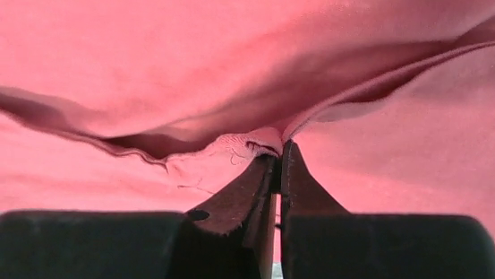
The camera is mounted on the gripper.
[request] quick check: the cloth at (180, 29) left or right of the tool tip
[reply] For the cloth at (180, 29), it's left.
